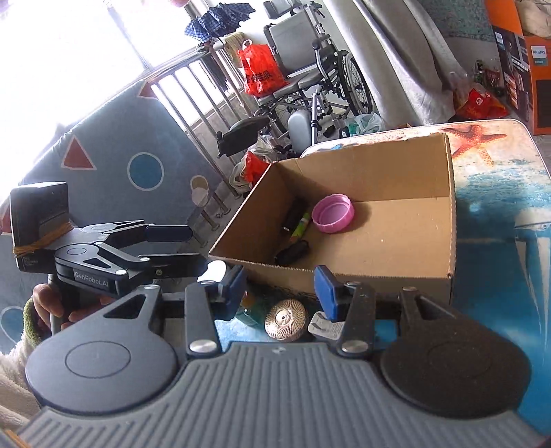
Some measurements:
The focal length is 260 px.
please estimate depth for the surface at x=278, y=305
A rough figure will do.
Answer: About 0.33 meters.
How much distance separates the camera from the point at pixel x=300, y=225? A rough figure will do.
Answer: About 0.47 meters.
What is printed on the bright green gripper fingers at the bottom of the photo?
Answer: The gripper fingers are black, not green.
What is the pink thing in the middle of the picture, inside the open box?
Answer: It looks like a roll of pink tape.
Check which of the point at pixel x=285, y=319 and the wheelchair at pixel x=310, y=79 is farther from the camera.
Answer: The wheelchair.
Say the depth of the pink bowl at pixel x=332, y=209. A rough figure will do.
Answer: About 0.48 meters.
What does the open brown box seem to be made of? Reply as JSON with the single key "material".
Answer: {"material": "cardboard"}
